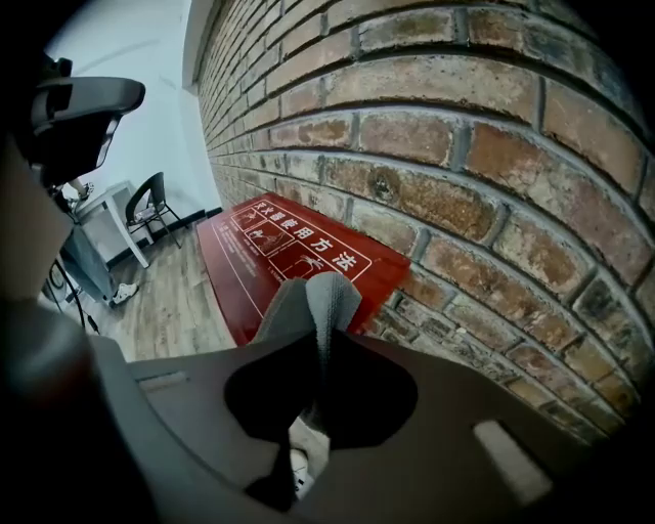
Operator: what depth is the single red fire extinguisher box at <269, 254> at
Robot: 18.6 cm, roughly.
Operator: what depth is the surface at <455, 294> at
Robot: 15.8 cm, roughly.
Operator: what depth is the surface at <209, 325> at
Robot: 62.2 cm, roughly.
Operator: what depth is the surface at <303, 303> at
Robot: 11.6 cm, roughly.
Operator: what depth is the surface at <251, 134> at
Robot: 34.8 cm, roughly.
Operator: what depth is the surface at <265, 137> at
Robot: 30.5 cm, roughly.
